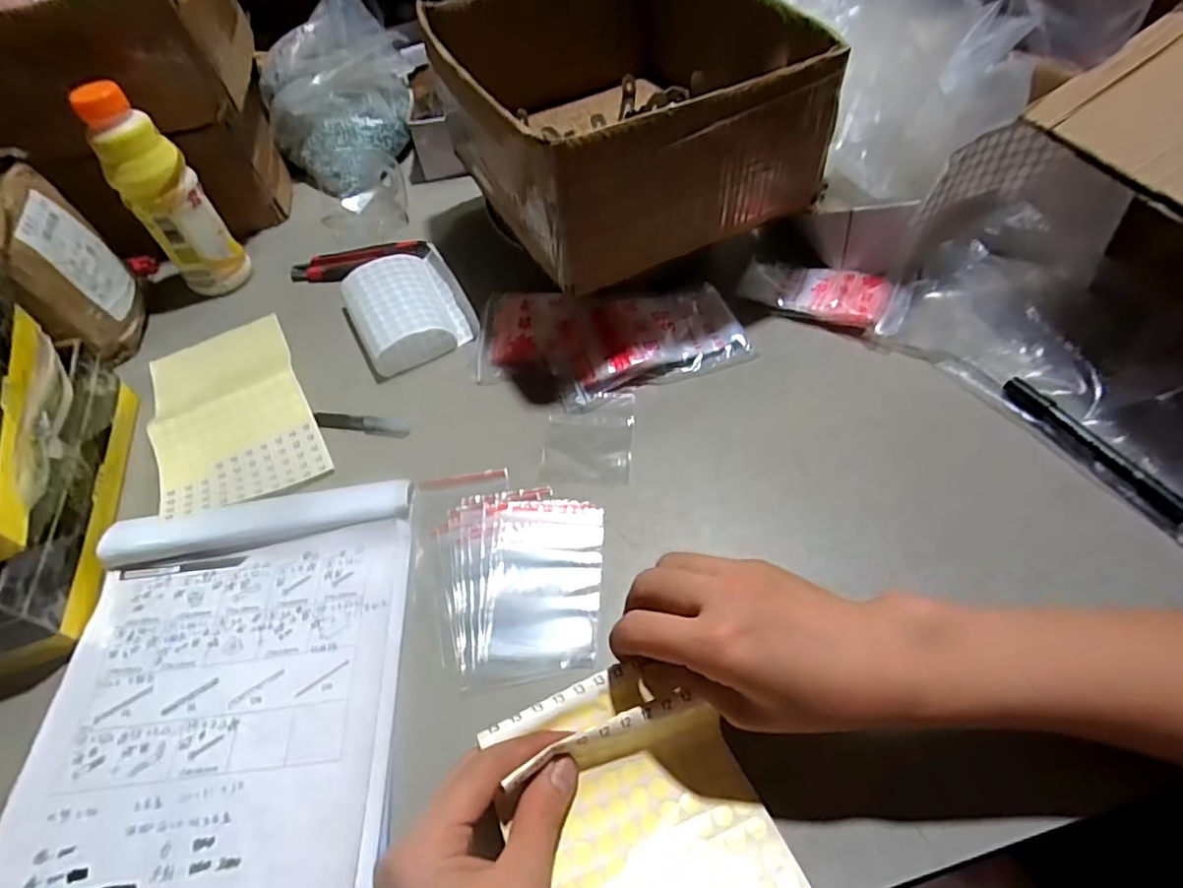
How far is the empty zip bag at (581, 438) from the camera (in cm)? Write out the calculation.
Endpoints: (544, 438), (632, 438)
Actual size ≈ 7.1 cm
Size in the image = 632 − 544 = 88 px
Focal length ≈ 600 px
Distance from the camera = focal length × actual size ÷ size in the image = 600 × 7.1 ÷ 88 = 48.4 cm
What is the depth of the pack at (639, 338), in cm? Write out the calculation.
Endpoints: (548, 363), (731, 311)
Actual size ≈ 16.9 cm
Size in the image = √((731 − 548)² + (363 − 311)²) = 190 px
Distance from the camera = focal length × actual size ÷ size in the image = 600 × 16.9 ÷ 190 = 53.4 cm
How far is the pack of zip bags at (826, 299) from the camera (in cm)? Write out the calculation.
Endpoints: (741, 278), (892, 308)
Actual size ≈ 14.0 cm
Size in the image = √((892 − 741)² + (308 − 278)²) = 154 px
Distance from the camera = focal length × actual size ÷ size in the image = 600 × 14.0 ÷ 154 = 54.5 cm
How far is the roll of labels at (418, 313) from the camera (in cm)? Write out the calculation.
Endpoints: (383, 256), (432, 361)
Actual size ≈ 11.2 cm
Size in the image = √((432 − 383)² + (361 − 256)²) = 116 px
Distance from the camera = focal length × actual size ÷ size in the image = 600 × 11.2 ÷ 116 = 57.9 cm
